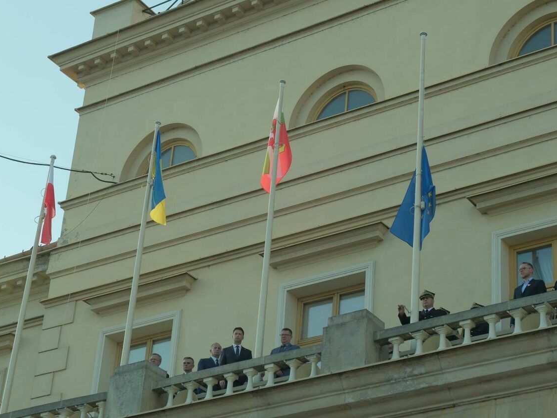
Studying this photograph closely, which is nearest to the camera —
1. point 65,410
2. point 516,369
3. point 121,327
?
point 516,369

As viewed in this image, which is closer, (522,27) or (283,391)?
(283,391)

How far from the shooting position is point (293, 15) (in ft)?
79.7

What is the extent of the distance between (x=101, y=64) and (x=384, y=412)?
12.7 m

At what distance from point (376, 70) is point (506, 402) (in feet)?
28.8

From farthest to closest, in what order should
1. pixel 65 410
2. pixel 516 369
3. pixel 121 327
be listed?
1. pixel 121 327
2. pixel 65 410
3. pixel 516 369

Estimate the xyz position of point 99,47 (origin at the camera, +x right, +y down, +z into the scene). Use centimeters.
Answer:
(-357, -323, 2644)

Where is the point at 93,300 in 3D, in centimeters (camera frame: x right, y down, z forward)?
(-327, 161, 2342)

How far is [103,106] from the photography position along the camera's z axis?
2619cm

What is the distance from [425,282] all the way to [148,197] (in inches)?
192

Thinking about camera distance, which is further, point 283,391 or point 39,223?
point 39,223

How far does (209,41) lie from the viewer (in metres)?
25.3

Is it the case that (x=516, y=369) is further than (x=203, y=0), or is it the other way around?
(x=203, y=0)

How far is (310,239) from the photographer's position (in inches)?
847

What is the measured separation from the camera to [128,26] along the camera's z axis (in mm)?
26074

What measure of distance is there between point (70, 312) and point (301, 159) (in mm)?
5080

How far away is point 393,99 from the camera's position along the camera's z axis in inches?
860

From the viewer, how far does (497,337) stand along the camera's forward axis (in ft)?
50.3

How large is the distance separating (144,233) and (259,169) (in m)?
2.60

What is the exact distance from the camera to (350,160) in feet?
71.5

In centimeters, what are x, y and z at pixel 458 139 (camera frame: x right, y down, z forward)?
(283, -110, 2082)

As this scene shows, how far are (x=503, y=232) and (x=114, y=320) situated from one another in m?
7.36

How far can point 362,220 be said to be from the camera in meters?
21.1
